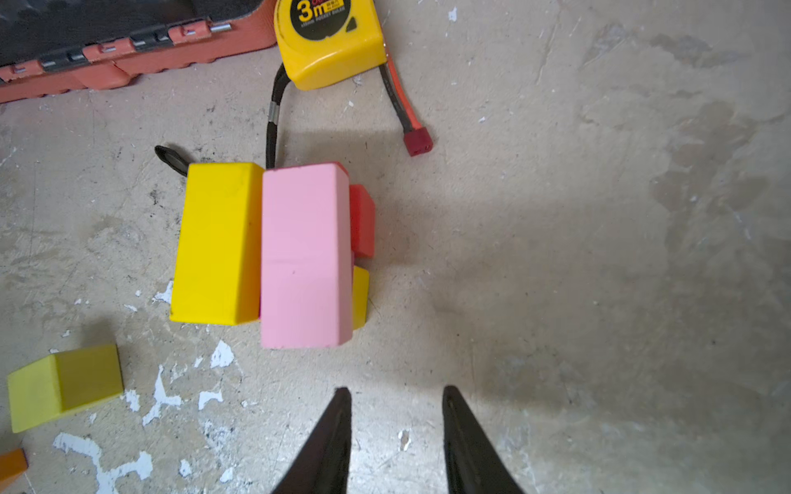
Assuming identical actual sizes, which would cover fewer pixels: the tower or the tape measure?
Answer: the tape measure
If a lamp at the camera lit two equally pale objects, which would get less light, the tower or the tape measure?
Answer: the tape measure
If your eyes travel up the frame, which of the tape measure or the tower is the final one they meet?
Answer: the tape measure
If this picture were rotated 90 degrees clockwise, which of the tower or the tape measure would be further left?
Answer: the tower
